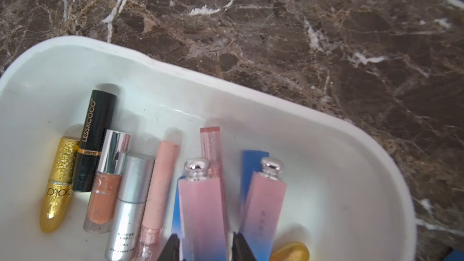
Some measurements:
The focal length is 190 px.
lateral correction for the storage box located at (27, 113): Left
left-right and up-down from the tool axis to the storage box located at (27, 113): 125 mm to the left, then 31 mm up
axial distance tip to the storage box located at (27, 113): 58 mm
